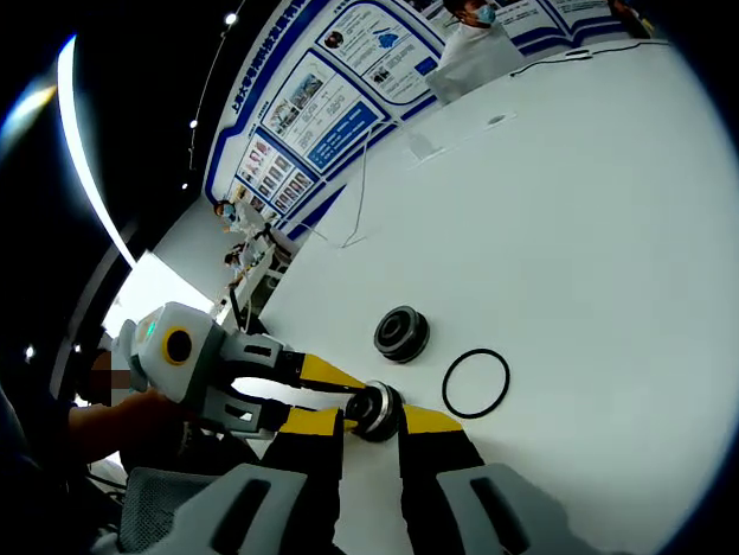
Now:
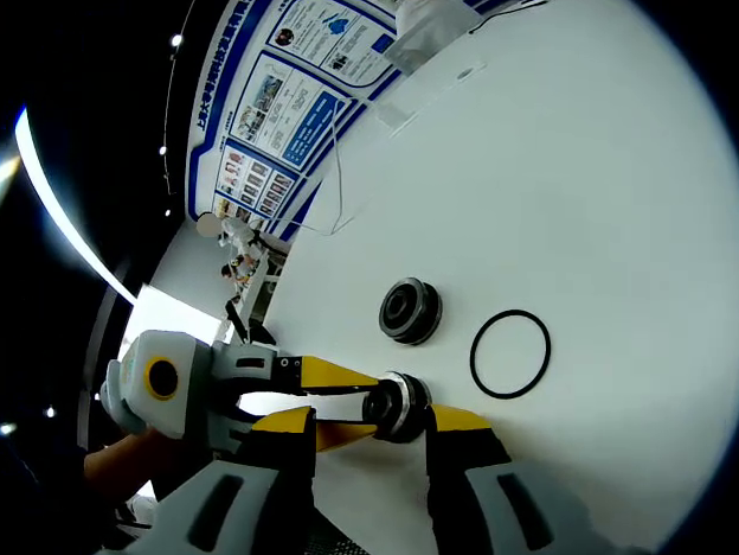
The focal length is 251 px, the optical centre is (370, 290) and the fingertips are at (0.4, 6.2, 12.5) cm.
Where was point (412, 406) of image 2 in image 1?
[388, 413]
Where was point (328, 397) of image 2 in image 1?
[319, 393]
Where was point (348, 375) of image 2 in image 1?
[342, 377]
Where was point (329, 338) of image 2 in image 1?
[323, 342]
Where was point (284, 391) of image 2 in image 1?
[282, 381]
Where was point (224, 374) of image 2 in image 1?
[231, 355]
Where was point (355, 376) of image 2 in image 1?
[348, 379]
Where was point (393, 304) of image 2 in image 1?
[389, 326]
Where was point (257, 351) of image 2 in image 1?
[265, 341]
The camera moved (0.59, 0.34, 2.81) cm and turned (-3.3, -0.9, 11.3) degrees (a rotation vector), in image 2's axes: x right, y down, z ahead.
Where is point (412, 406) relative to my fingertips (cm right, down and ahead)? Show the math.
In image 1: (388, 413)
Lens distortion: small
Corrected for the turn = (388, 413) rotated by (3.3, 0.9, -11.3) degrees = (413, 390)
Disparity in y = 390 - 406 = -16 px
Pixels from centre = 390 - 290 = 100 px
Depth = (focal length * move down - pixels from centre * move ahead) / disparity = (251 * 0.34 - 100 * 2.81) / (-16) = (85.34 - 281) / (-16) = -195.66 / (-16) = 12.2 cm
Right of the camera: about 2.2 cm
Down from the camera: about 6.2 cm
From the fingertips = (right, down, depth) - fingertips = (2.2, 6.2, 12.2) - (0.4, 6.2, 12.5) = (1.8, 0.0, -0.3) cm
If I closed now, would that point be between the fingertips? yes
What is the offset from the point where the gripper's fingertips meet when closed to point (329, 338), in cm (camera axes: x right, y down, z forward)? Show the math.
In image 1: (323, 342)
Lens distortion: small
Corrected for the turn = (323, 342) rotated by (3.3, 0.9, -11.3) degrees = (337, 335)
Disparity in x = 337 - 329 = 8 px, too small to triangulate
Depth by eye: about 26.6 cm
Right of the camera = (x - centre x) * depth / focal length = (329 - 370) * 26.6 / 251 = -4.3 cm
Down from the camera = (y - centre y) * depth / focal length = (338 - 290) * 26.6 / 251 = 5.1 cm
From the fingertips = (right, down, depth) - fingertips = (-4.3, 5.1, 26.6) - (0.4, 6.2, 12.5) = (-4.7, -1.1, 14.1) cm
If I closed now, would that point be between the fingertips? no
